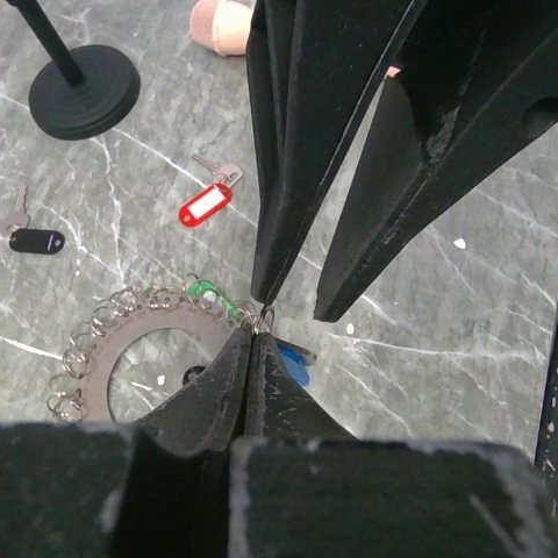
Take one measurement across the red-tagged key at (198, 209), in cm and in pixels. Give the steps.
Real span ≈ 4.9 cm
Endpoints: (182, 222), (228, 187)
Span in pixels = √((228 − 182)² + (222 − 187)²) = 58 px
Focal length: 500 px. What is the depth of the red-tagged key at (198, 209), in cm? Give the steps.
Depth = focal length × real span / span in pixels = 500 × 4.9 / 58 = 42.2 cm
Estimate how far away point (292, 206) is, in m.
0.117
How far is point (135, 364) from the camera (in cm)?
37.6
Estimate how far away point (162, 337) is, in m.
0.381
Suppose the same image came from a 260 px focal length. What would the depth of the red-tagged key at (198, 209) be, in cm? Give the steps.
Depth = focal length × real span / span in pixels = 260 × 4.9 / 58 = 22.0 cm
